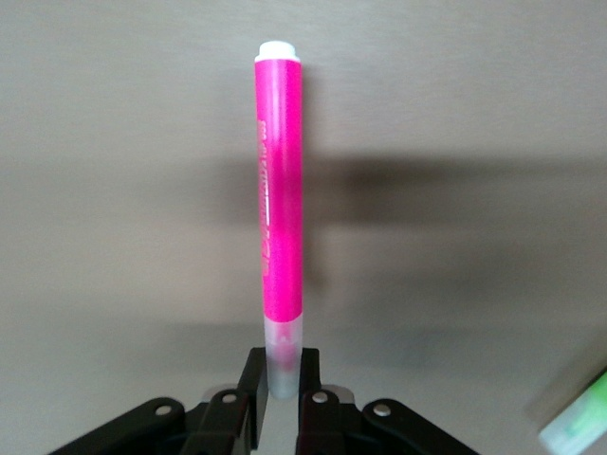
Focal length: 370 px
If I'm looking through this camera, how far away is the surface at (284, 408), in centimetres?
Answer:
Around 19.6 centimetres.
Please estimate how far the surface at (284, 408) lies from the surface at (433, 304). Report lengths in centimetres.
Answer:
Around 9.7 centimetres.
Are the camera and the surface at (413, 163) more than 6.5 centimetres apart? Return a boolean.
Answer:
True
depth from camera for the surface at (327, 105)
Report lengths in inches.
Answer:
Around 5.7 inches.
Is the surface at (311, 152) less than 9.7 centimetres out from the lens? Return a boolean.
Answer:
False
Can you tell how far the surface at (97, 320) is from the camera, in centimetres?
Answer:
Around 18.8 centimetres.
